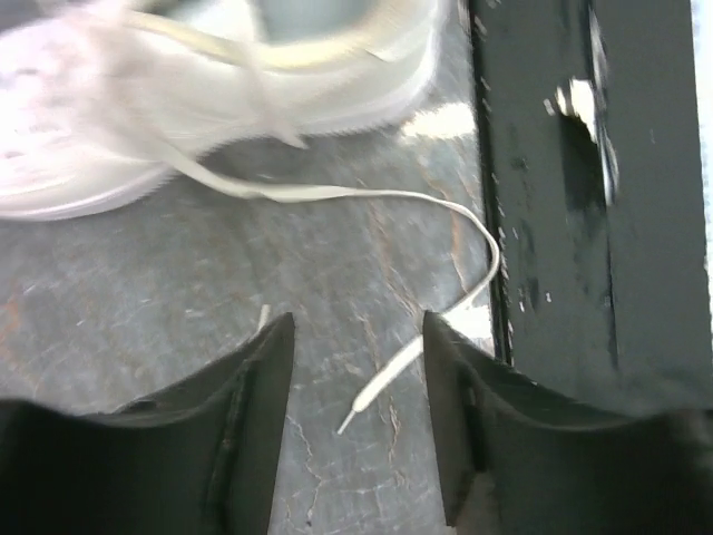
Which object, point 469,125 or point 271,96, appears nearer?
point 271,96

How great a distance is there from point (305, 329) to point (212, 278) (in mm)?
64

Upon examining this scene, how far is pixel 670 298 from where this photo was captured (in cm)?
24.9

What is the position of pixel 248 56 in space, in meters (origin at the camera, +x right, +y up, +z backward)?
(-0.041, 0.076, -0.155)

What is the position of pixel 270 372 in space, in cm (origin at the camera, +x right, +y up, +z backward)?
(-2.3, -2.5, -10.6)

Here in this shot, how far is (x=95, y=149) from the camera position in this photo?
0.19 metres

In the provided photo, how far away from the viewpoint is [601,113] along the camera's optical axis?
242 mm

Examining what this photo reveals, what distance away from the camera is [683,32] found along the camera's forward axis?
0.23 m

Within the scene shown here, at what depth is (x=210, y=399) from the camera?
0.08 m

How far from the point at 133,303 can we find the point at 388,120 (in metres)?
0.19

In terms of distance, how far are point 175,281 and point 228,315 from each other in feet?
0.13

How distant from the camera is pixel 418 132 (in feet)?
0.82

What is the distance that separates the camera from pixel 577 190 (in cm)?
24.7

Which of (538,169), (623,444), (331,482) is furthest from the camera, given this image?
(331,482)

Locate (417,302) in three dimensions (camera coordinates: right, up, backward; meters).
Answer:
(0.032, -0.020, -0.259)

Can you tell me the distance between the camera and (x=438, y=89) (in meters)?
0.25

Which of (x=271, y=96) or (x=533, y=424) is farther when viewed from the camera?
(x=271, y=96)

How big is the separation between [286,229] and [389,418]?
13.0 centimetres

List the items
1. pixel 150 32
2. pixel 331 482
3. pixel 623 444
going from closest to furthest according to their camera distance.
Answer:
pixel 623 444
pixel 150 32
pixel 331 482

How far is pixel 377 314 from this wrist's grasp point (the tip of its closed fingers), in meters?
0.11

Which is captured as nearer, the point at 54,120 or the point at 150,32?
the point at 150,32

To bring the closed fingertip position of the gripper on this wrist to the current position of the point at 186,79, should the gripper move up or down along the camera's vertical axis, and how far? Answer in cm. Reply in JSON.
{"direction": "up", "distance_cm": 8.6}

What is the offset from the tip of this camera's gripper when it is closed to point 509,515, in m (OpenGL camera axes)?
(0.024, -0.019, 0.083)

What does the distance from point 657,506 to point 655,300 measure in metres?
0.26

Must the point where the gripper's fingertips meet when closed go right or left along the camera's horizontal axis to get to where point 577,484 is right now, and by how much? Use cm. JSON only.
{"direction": "right", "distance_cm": 2.6}

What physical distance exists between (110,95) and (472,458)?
0.17 meters

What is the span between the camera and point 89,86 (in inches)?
6.44
